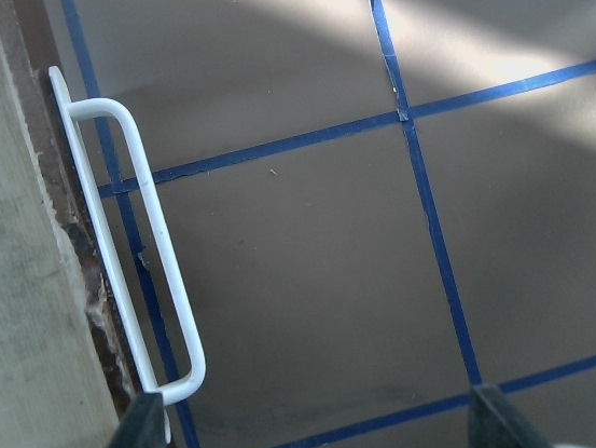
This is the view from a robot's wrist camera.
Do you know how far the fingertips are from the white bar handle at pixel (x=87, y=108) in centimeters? 18.0 cm
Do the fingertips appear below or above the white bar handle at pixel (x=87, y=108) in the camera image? below
